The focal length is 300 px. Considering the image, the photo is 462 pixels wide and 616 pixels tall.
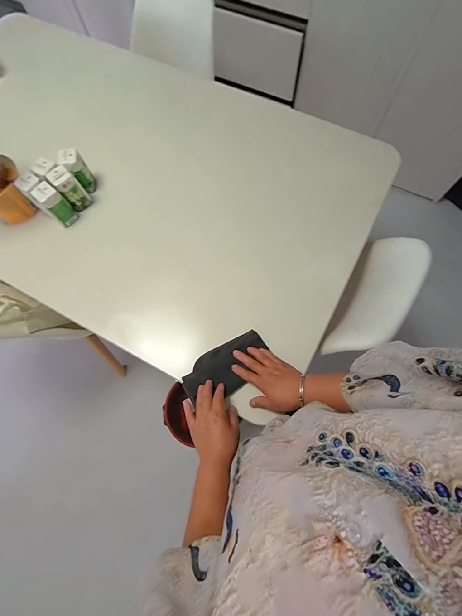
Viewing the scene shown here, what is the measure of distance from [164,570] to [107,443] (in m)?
1.747

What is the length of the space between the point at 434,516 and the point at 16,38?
4.763ft

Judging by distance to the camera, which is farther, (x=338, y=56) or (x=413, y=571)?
(x=338, y=56)

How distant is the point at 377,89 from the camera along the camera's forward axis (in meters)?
1.286

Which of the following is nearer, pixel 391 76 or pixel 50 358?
pixel 391 76

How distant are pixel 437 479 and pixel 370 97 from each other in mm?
1610

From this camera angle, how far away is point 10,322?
813mm

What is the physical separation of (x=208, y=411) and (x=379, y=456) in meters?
0.361

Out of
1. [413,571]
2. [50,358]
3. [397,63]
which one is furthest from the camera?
[50,358]

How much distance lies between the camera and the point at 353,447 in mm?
255

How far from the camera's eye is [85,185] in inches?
29.29

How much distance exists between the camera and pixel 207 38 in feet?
3.219

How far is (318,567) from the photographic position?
206mm

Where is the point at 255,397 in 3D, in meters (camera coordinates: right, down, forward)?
(0.048, 0.178, 0.597)

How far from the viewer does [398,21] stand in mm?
1106

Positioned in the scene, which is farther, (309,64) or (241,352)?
(309,64)

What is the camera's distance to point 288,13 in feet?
3.953

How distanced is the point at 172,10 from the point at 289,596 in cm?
147.0

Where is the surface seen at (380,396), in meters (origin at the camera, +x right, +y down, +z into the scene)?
(0.177, 0.105, 0.356)

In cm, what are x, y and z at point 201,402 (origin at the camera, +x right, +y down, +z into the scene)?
(-5.6, 18.1, 57.0)

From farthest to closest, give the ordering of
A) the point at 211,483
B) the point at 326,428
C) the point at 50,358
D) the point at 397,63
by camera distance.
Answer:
the point at 50,358 > the point at 397,63 > the point at 211,483 > the point at 326,428

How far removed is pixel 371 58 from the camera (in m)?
1.188

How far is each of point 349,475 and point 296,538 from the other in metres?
0.066
